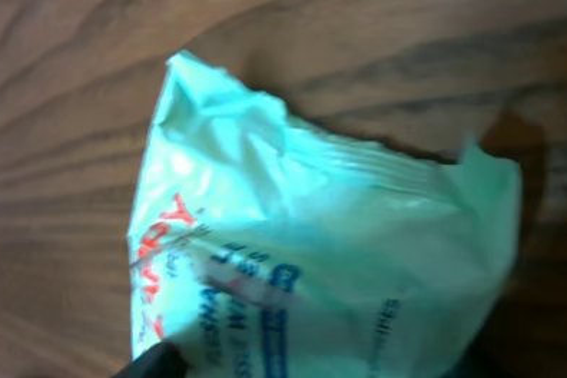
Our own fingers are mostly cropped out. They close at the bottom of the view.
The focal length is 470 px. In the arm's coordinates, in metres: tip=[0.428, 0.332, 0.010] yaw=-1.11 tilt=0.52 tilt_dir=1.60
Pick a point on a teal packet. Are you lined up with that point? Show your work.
Teal packet: pixel (324, 245)
Going straight down, the gripper lands at: (329, 368)
Offset right in the image: about 0.002 m
Offset up in the image: about 0.029 m
Image right, in the arm's axes = (cos(yaw), sin(yaw)) = (cos(-1.11), sin(-1.11)) = (0.445, -0.896)
Image up, in the arm's axes = (-sin(yaw), cos(yaw)) = (0.896, 0.445)
Move = offset right * image right + offset up * image up = 0.002 * (0.445, -0.896) + 0.029 * (0.896, 0.445) = (0.027, 0.011) m
New position = tip + move = (0.428, 0.332) + (0.027, 0.011) = (0.455, 0.343) m
Length of the move = sqrt(0.027^2 + 0.011^2) = 0.029 m
Lined up (within 0.02 m)? 0.029 >= 0.02, so no
